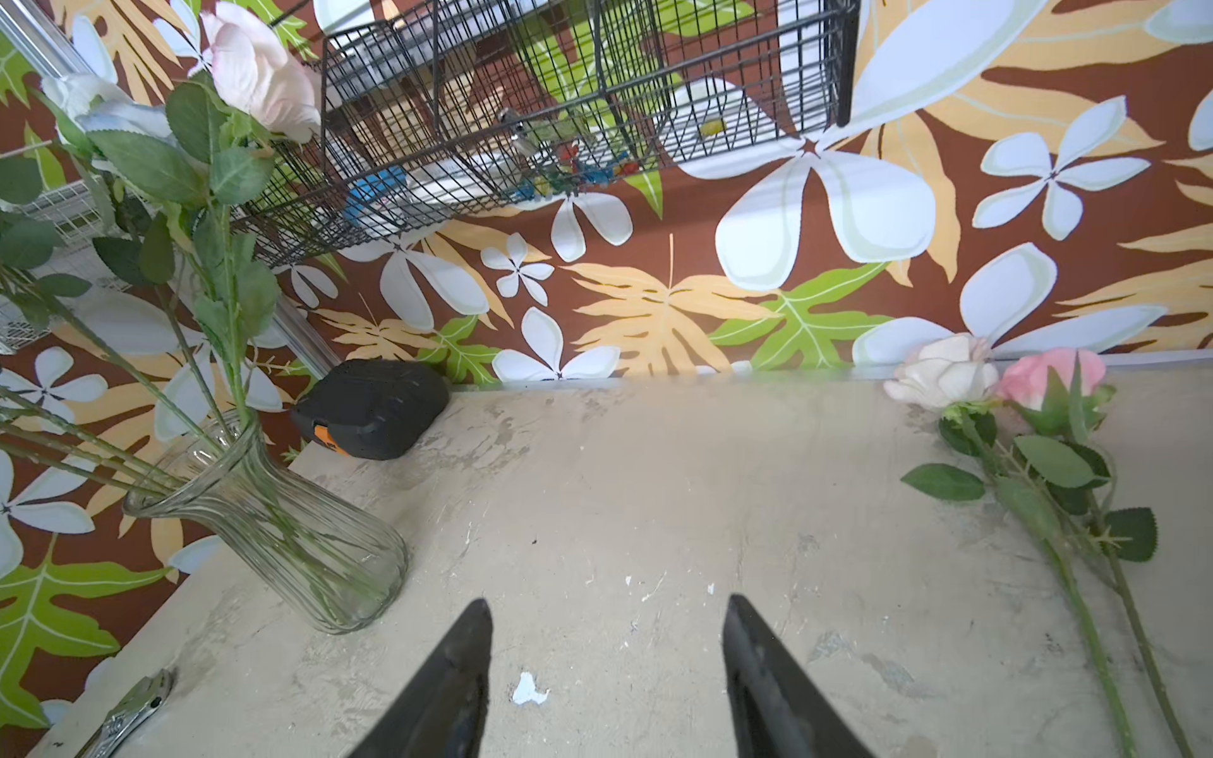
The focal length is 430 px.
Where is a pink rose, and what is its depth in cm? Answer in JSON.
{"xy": [267, 85], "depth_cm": 28.5}
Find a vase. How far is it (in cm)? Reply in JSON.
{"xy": [322, 551], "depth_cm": 39.0}
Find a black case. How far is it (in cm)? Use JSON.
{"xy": [368, 409], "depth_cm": 60.0}
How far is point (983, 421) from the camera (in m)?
0.337
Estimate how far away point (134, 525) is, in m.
0.575
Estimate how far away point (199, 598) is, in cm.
53.8
